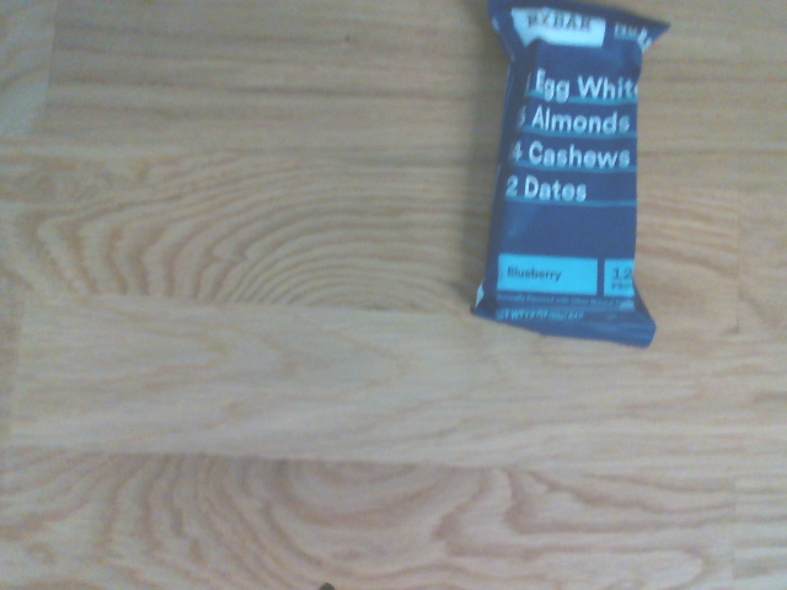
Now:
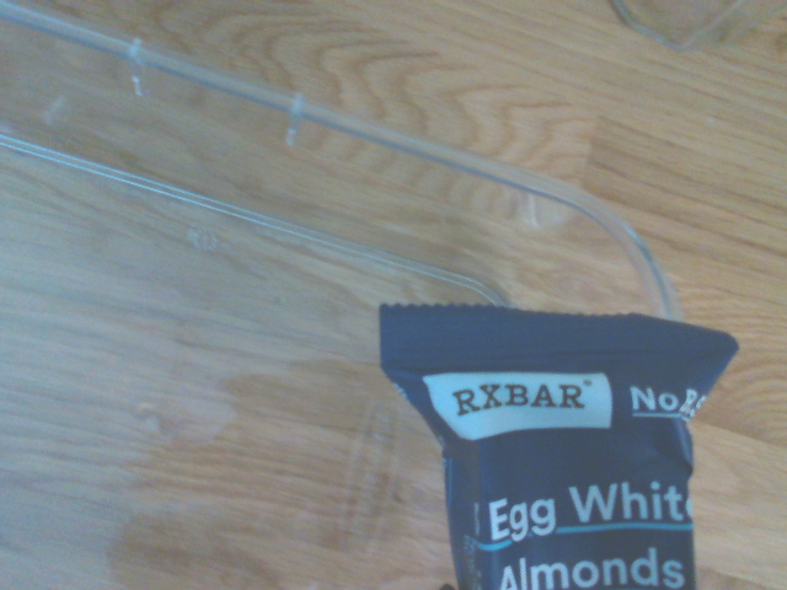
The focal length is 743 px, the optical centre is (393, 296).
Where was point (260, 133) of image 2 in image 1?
out of view
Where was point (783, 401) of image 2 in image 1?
[350, 268]
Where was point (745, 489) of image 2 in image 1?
[316, 376]
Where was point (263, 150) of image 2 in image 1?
out of view
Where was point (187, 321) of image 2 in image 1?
out of view
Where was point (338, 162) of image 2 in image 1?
out of view
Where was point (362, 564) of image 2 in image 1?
out of view
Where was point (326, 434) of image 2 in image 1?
out of view
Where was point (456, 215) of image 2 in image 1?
out of view
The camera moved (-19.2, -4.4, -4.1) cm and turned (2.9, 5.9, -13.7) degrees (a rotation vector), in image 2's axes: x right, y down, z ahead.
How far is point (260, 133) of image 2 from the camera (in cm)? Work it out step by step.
Match in image 1: out of view, so can't triangulate
Depth ≈ 26.2 cm
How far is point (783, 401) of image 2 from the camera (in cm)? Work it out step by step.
Match in image 1: (350, 268)
Lens distortion: small
With the camera's turn undone = (350, 268) rotated by (-2.9, -5.9, 13.7) degrees = (277, 287)
Disparity in x = 277 − 783 = -506 px
Pixels from centre = 277 − 393 = -116 px
Depth = (focal length × move right − pixels from centre × move ahead) / disparity = (743 × (-19.2) − (-116) × (-4.1)) / (-506) = (-14265.6 − 475.6) / (-506) = -14741.2 / (-506) = 29.1 cm
